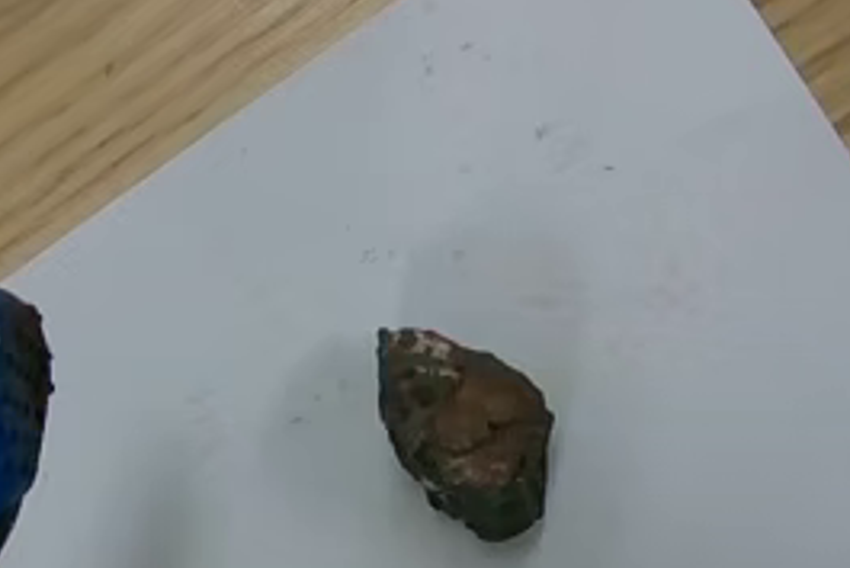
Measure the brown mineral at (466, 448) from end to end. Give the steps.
True size ~ 2.1 cm
Endpoints: (466, 348), (466, 524)
Size in the image = 524 - 348 = 176 px
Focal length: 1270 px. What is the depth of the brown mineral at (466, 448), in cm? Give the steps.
Distance from the camera = focal length * true size / size in the image = 1270 * 2.1 / 176 = 15.2 cm
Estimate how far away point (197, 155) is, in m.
0.16
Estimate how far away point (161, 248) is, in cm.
16.1
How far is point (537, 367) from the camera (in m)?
0.16
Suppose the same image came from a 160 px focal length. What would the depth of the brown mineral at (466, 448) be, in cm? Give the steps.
Distance from the camera = focal length * true size / size in the image = 160 * 2.1 / 176 = 1.9 cm
